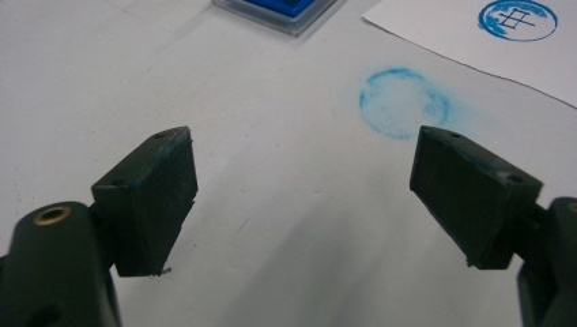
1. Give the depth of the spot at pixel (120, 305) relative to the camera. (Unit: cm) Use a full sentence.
In camera coordinates, the spot at pixel (120, 305) has a depth of 12.6 centimetres.
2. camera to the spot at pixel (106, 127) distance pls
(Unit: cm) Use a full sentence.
Measured from the camera, the spot at pixel (106, 127) is 18.2 centimetres away.
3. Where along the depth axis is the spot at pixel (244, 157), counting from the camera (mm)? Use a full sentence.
The depth of the spot at pixel (244, 157) is 156 millimetres.
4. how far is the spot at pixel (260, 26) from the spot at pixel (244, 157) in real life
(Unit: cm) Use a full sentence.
The distance separating the spot at pixel (244, 157) and the spot at pixel (260, 26) is roughly 10.9 centimetres.
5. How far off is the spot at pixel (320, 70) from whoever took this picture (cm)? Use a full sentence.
The camera sees the spot at pixel (320, 70) at a depth of 17.9 centimetres.
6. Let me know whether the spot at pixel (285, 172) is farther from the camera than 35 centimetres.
No
